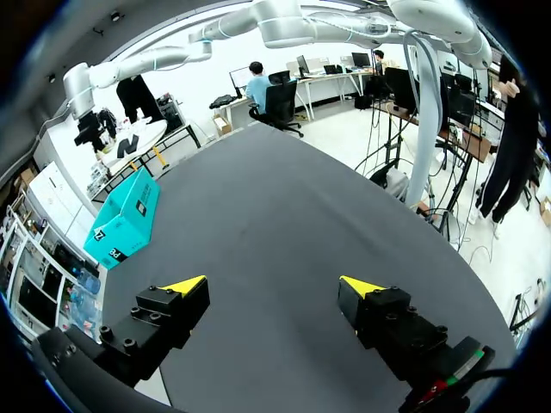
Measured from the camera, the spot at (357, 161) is 70.1 inches away.
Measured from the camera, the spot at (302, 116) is 122.4 inches away.
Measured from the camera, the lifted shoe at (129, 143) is 17.2 inches away.
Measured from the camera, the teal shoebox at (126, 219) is 17.2 inches away.
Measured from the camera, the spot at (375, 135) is 81.3 inches away.
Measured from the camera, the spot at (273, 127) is 36.1 inches away.
